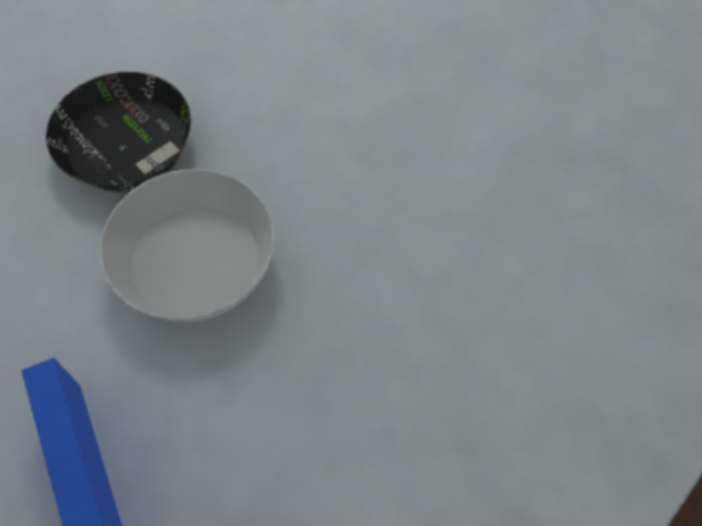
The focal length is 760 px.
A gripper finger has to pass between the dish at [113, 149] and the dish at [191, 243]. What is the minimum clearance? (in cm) 1
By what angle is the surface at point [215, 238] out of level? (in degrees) 0
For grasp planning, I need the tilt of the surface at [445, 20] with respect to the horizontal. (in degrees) 0
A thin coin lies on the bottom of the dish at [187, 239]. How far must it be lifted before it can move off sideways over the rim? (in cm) 3
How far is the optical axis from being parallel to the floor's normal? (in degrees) 29
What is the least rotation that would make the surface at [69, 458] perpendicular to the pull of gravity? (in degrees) 0
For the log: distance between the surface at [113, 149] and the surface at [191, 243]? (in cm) 11
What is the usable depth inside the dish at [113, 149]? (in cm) 2
